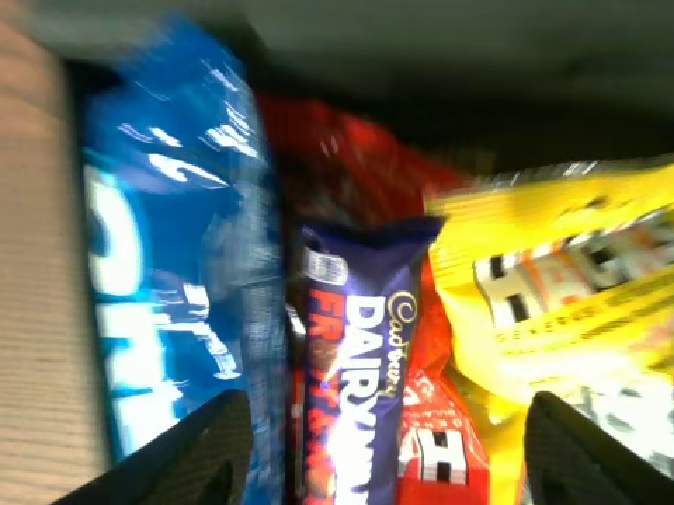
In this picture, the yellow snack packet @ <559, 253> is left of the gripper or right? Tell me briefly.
Confirmed: right.
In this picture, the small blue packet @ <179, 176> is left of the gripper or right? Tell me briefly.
Confirmed: left.
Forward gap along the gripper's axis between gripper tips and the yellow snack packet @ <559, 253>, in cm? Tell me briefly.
6.2 cm or so.
